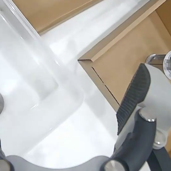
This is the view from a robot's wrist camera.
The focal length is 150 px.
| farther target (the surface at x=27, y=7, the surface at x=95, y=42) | surface at x=95, y=42 |
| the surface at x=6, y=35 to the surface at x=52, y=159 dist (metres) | 0.250 |
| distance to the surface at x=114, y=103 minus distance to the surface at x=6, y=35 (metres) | 0.057 |
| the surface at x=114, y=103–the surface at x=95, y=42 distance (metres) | 0.121 |
